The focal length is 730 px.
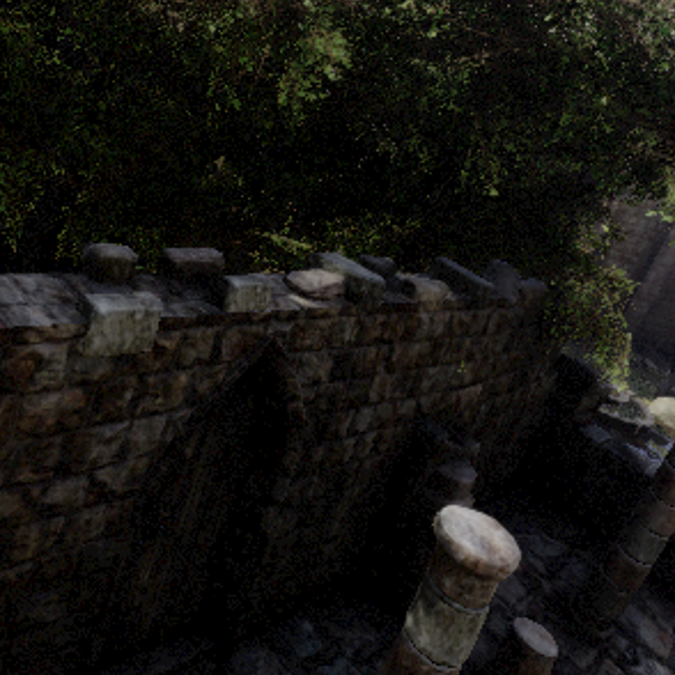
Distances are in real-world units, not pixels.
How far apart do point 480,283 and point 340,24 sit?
149 inches

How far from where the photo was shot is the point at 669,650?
43.3 feet

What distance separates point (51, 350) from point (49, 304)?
1.10ft

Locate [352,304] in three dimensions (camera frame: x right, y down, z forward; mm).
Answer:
(116, -397, 7678)

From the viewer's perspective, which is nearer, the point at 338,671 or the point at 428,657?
the point at 428,657

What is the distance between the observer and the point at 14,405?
197 inches

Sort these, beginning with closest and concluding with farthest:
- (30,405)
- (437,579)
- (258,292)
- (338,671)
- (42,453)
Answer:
1. (30,405)
2. (42,453)
3. (437,579)
4. (258,292)
5. (338,671)

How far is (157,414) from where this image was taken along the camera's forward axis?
6.20 metres

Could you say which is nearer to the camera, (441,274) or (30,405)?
(30,405)

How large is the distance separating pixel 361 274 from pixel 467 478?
411cm

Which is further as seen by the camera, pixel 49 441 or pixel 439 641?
pixel 439 641

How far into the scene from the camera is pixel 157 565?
7943 millimetres

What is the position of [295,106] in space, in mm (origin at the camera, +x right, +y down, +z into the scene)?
(-505, -2670, 8091)

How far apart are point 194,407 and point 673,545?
427 inches

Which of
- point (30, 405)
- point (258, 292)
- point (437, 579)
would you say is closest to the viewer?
point (30, 405)

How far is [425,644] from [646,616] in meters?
9.21

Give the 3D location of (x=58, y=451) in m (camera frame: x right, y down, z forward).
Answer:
(-2.13, 0.82, 5.56)

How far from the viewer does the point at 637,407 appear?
29.4 metres

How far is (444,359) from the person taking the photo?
32.7 feet

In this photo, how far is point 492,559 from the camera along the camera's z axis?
5.62 m

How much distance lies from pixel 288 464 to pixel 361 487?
200cm

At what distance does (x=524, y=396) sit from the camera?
42.5 ft

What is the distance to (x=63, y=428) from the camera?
5.47 metres
